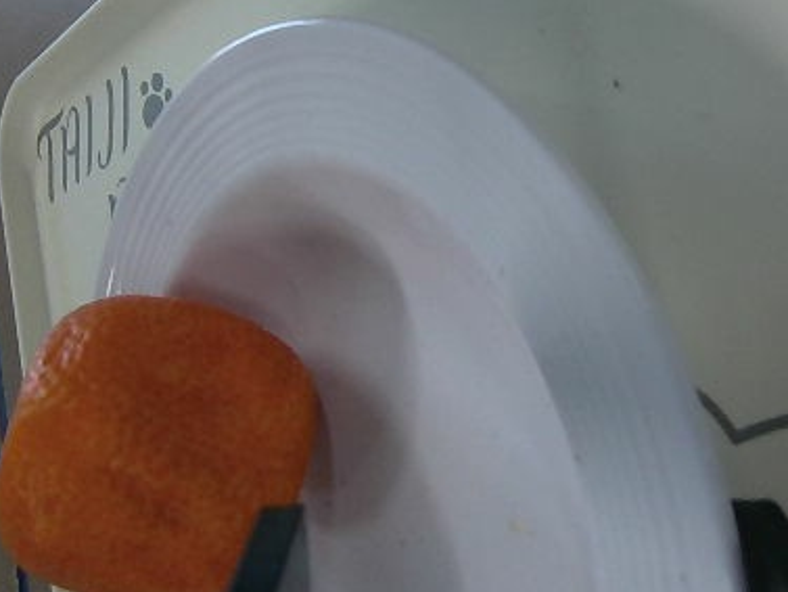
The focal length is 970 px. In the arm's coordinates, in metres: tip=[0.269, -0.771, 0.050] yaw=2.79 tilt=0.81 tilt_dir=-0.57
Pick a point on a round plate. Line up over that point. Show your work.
Round plate: pixel (523, 530)
Going straight down, the gripper lands at: (659, 503)
Error right in the picture ≈ -0.024 m
Error up in the picture ≈ -0.007 m
Picture right, in the arm's axes = (cos(yaw), sin(yaw)) = (cos(2.79), sin(2.79)) = (-0.939, 0.344)
Picture up, in the arm's axes = (-sin(yaw), cos(yaw)) = (-0.344, -0.939)
Move = error right × picture right + error up × picture up = -0.024 × (-0.939, 0.344) + (-0.007) × (-0.344, -0.939) = (0.025, -0.002) m
Target = tip + move = (0.269, -0.771) + (0.025, -0.002) = (0.294, -0.773) m
Length of the move = √(0.025² + (-0.002)²) = 0.025 m
Already lined up (within 0.02 m)? 0.025 ≥ 0.02, so no
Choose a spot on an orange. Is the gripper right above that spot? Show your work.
Orange: pixel (166, 417)
Going straight down, the gripper lands at: (659, 503)
Error right in the picture ≈ -0.075 m
Error up in the picture ≈ 0.017 m
Picture right, in the arm's axes = (cos(yaw), sin(yaw)) = (cos(2.79), sin(2.79)) = (-0.939, 0.344)
Picture up, in the arm's axes = (-sin(yaw), cos(yaw)) = (-0.344, -0.939)
Move = error right × picture right + error up × picture up = -0.075 × (-0.939, 0.344) + 0.017 × (-0.344, -0.939) = (0.065, -0.042) m
Target = tip + move = (0.269, -0.771) + (0.065, -0.042) = (0.334, -0.813) m
Length of the move = √(0.065² + (-0.042)²) = 0.077 m
Lined up (within 0.02 m)? 0.077 ≥ 0.02, so no
